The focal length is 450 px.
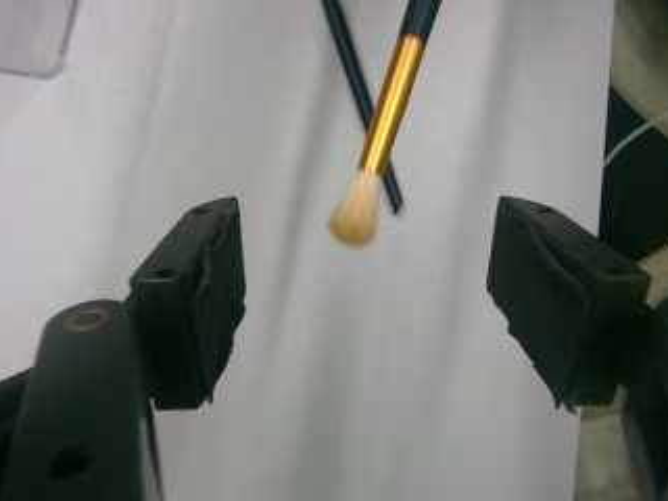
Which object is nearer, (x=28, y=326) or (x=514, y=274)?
(x=514, y=274)

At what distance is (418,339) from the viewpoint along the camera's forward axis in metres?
0.190

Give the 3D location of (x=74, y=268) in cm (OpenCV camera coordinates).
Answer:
(-11.3, 0.8, 19.7)

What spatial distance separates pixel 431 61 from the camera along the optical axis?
208 millimetres

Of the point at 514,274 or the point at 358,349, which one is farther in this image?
the point at 358,349

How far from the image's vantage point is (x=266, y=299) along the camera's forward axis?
0.193m

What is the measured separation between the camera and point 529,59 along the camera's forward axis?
20.8cm

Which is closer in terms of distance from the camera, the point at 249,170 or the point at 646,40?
the point at 249,170

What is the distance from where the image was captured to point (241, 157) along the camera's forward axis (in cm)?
20.3

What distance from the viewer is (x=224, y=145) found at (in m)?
0.204

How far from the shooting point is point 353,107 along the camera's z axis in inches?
8.10

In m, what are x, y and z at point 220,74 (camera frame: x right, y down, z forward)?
(-0.053, -0.082, 0.209)

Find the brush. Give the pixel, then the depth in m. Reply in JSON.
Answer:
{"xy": [387, 115], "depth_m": 0.103}

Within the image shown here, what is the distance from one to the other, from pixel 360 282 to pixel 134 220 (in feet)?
0.337

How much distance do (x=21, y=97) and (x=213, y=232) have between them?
0.596 ft

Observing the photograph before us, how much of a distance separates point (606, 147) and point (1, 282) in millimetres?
290

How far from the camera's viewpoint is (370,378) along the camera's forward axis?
0.188 metres

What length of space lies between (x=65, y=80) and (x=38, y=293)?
0.099 meters
